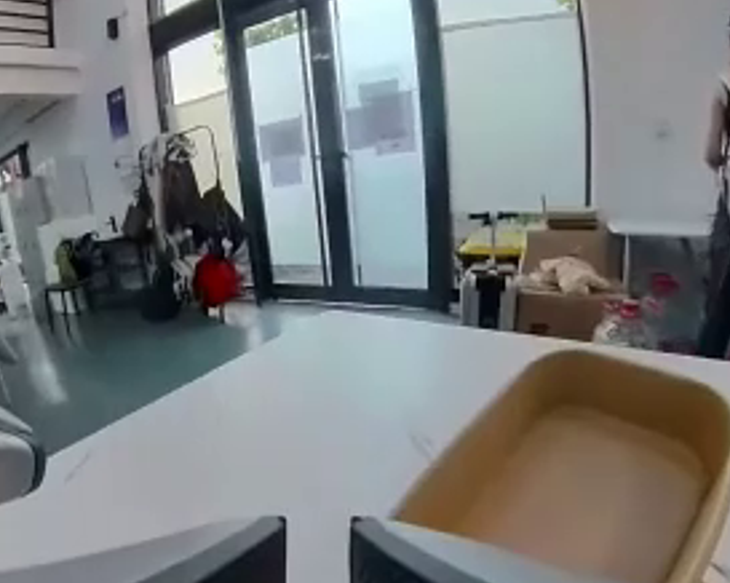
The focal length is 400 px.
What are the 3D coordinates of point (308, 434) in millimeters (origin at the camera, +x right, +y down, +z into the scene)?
(-47, 124, 333)

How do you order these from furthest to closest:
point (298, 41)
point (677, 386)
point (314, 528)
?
point (298, 41) → point (314, 528) → point (677, 386)

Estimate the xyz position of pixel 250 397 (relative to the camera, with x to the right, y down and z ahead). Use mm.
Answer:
(-121, 111, 405)

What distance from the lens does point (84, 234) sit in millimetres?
3538

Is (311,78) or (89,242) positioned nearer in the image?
(311,78)

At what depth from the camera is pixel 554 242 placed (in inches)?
77.87

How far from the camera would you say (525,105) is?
94.84 inches

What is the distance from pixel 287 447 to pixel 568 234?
2.01 m

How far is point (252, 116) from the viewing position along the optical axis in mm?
3107

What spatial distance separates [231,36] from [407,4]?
1.43 metres

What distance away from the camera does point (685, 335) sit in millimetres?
1660

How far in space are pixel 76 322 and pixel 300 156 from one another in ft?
8.91

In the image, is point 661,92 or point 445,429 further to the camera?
point 661,92

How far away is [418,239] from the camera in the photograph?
9.512ft

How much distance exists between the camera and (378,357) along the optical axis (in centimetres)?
48.5

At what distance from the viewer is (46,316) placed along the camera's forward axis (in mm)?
3551

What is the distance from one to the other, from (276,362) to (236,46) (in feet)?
11.00

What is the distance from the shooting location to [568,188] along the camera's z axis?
2.41 metres

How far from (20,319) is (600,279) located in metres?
5.42

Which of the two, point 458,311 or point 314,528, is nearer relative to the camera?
point 314,528

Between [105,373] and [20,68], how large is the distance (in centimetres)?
332.4

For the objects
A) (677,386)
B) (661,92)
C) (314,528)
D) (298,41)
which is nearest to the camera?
(677,386)

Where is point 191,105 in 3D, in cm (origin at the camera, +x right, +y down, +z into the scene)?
(-154.4, -172.5, 334.3)
